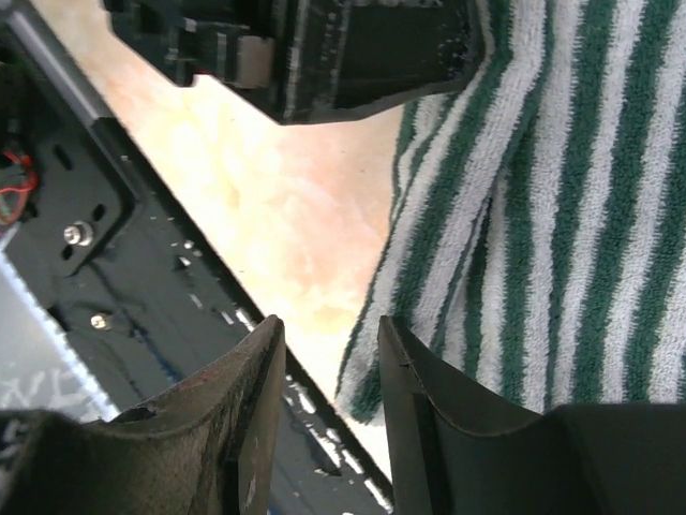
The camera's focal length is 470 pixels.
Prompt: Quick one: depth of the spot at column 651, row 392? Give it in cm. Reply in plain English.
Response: Measured from the camera, the spot at column 651, row 392 is 15.0 cm away.

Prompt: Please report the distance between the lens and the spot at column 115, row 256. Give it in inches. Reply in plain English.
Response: The distance from the camera to the spot at column 115, row 256 is 10.0 in.

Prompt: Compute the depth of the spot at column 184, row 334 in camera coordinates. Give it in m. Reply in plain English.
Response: The depth of the spot at column 184, row 334 is 0.247 m.

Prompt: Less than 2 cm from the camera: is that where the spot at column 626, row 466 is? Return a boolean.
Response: false

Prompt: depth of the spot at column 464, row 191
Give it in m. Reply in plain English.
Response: Along the camera's viewing axis, the spot at column 464, row 191 is 0.145 m out.

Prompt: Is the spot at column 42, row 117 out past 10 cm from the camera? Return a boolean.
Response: true

